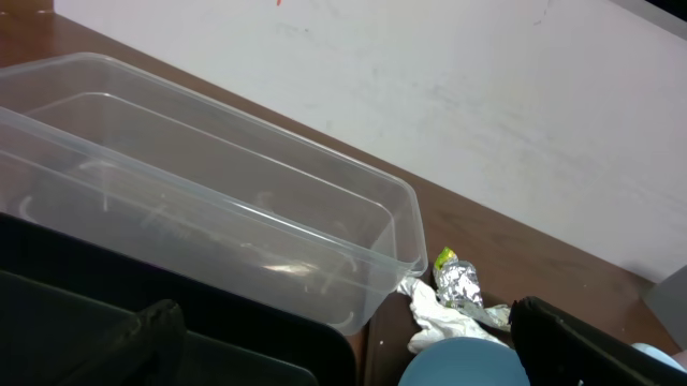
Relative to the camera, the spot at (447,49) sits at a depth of 52 cm.
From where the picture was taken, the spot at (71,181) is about 25 cm away.
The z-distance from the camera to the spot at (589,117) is 55 cm.
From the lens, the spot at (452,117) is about 57 cm away.
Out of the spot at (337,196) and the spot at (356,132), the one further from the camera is the spot at (356,132).
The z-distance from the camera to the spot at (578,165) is 59 cm.
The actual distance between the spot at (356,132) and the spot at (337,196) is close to 27 cm.
